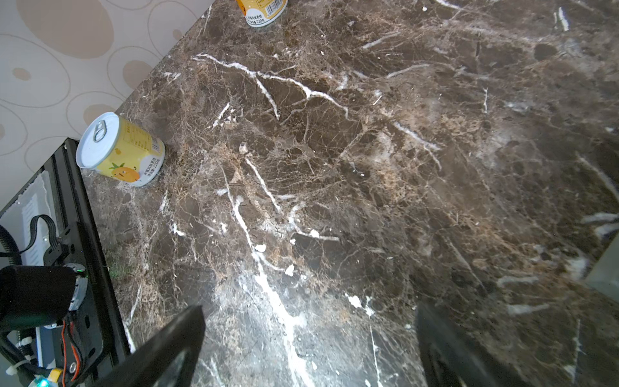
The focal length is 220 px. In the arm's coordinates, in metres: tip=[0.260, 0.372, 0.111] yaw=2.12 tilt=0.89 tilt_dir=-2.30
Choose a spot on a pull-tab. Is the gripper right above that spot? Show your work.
Pull-tab: pixel (100, 129)
Going straight down, the gripper lands at: (346, 298)
Gap right in the image ≈ -0.297 m
Gap up in the image ≈ 0.185 m
Image right, in the arm's axes = (cos(yaw), sin(yaw)) = (cos(2.12), sin(2.12)) = (-0.522, 0.853)
Image up, in the arm's axes = (-sin(yaw), cos(yaw)) = (-0.853, -0.522)
Move = gap right * image right + gap up * image up = -0.297 * (-0.522, 0.853) + 0.185 * (-0.853, -0.522) = (-0.003, -0.350) m
Goal = tip + move = (0.260, 0.372) + (-0.003, -0.350) = (0.257, 0.022) m
Distance to move = sqrt((-0.003)^2 + (-0.350)^2) = 0.350 m
Lined up (within 0.02 m)? 0.350 >= 0.02, so no
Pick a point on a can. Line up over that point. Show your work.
Can: pixel (119, 151)
Going straight down, the gripper lands at: (346, 298)
Gap right in the image ≈ -0.258 m
Gap up in the image ≈ 0.152 m
Image right, in the arm's axes = (cos(yaw), sin(yaw)) = (cos(2.12), sin(2.12)) = (-0.522, 0.853)
Image up, in the arm's axes = (-sin(yaw), cos(yaw)) = (-0.853, -0.522)
Move = gap right * image right + gap up * image up = -0.258 * (-0.522, 0.853) + 0.152 * (-0.853, -0.522) = (0.005, -0.299) m
Goal = tip + move = (0.260, 0.372) + (0.005, -0.299) = (0.265, 0.073) m
Distance to move = sqrt(0.005^2 + (-0.299)^2) = 0.299 m
Already lined up (within 0.02 m)? 0.299 >= 0.02, so no
